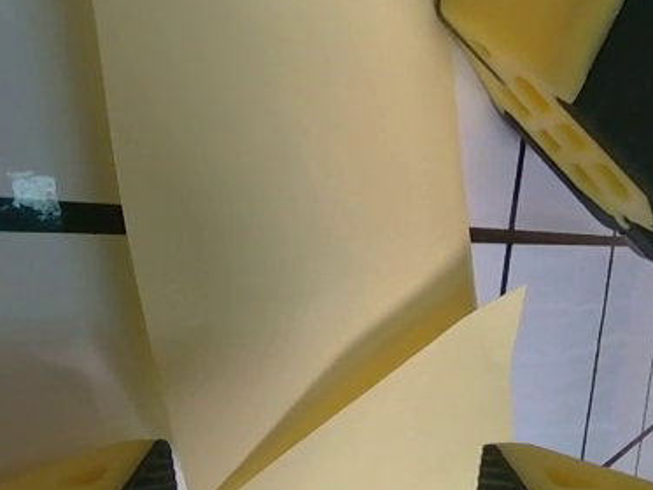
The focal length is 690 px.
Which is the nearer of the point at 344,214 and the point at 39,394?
the point at 39,394

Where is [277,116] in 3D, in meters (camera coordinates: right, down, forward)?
(-0.008, -0.021, 0.112)

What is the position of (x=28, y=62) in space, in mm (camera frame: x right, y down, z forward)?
(-35, -21, 79)

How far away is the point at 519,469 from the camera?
0.256ft

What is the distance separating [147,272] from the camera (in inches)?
3.82

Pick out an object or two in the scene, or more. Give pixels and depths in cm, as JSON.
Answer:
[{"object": "paper", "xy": [286, 147], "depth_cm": 11.4}]

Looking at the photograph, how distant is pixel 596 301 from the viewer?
26.4cm

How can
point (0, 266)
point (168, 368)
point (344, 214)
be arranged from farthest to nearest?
point (344, 214)
point (168, 368)
point (0, 266)

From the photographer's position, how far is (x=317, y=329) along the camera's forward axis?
128 millimetres

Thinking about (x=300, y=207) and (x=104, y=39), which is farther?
(x=300, y=207)

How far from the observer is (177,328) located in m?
0.10

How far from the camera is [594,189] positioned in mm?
155

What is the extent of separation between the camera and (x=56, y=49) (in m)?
0.08

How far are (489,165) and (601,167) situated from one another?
0.135 feet

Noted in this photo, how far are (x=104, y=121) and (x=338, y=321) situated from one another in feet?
0.20

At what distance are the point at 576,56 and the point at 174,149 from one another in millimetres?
73

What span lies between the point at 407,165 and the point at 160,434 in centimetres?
7.2

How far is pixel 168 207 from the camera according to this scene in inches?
3.87
